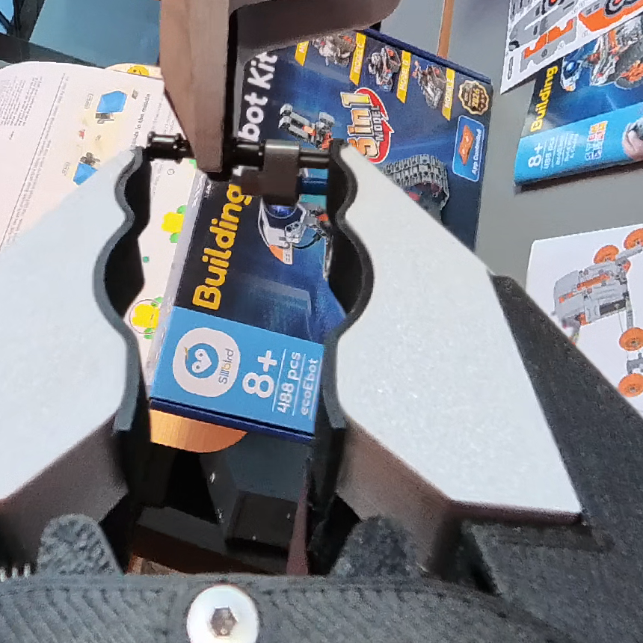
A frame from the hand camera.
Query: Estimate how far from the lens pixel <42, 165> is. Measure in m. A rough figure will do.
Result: 0.51 m
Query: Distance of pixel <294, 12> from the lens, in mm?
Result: 147 mm
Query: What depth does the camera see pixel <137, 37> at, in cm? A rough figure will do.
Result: 401 cm
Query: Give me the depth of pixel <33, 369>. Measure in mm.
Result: 76 mm
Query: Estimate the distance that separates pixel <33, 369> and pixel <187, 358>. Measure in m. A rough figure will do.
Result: 0.32 m
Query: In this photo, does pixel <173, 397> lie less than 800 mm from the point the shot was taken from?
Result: yes
